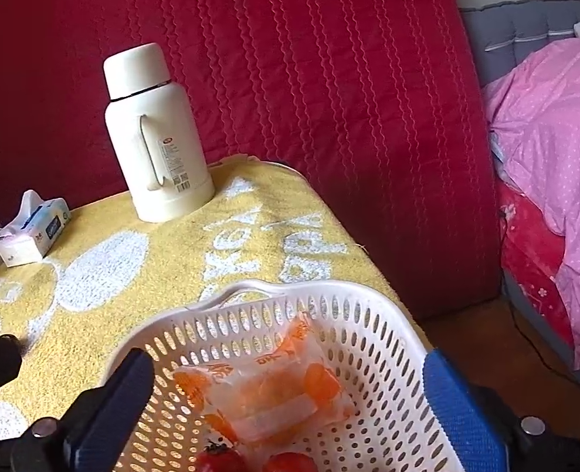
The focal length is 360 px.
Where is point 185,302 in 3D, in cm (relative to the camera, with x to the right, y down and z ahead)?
(-10.0, 6.3, 33.1)

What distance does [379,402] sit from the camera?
188 mm

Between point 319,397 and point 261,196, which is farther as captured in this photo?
point 261,196

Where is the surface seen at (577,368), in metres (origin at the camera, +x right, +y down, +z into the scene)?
(0.789, 0.346, 0.698)

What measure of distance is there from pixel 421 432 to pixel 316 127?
923 millimetres

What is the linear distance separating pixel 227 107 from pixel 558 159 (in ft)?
3.142

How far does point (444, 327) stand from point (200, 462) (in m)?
1.138

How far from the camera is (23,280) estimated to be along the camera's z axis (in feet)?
1.356

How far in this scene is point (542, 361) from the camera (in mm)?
880

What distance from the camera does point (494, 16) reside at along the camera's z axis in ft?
3.579

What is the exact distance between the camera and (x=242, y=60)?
91.6 centimetres

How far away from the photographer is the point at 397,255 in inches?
42.78

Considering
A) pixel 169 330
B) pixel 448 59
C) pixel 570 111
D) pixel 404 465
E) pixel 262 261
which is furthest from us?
pixel 448 59

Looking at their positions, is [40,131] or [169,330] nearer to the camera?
[169,330]

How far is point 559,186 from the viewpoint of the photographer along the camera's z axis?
810mm

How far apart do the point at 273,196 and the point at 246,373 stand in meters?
0.341

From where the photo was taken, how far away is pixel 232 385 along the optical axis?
176 millimetres
